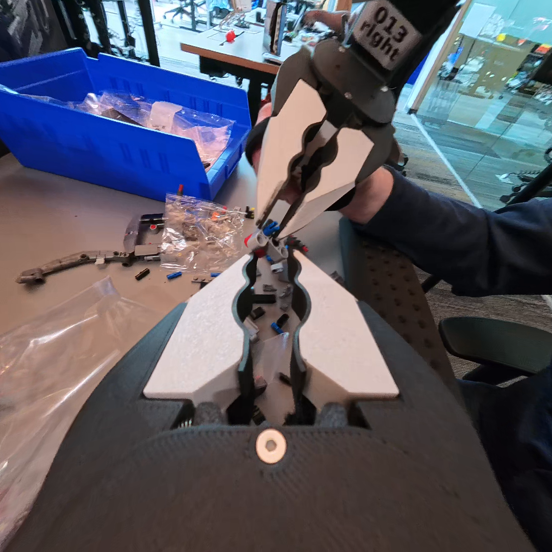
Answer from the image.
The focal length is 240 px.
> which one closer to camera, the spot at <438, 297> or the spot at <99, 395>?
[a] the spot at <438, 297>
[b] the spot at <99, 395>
b
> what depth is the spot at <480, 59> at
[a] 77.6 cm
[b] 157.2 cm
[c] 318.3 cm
c
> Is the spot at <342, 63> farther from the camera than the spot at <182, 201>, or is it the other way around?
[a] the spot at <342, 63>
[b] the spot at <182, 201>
b
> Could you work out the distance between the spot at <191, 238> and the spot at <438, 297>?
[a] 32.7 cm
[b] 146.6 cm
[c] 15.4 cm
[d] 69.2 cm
b
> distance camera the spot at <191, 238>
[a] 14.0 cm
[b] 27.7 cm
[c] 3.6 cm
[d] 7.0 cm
b
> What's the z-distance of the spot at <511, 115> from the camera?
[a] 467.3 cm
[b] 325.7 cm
b
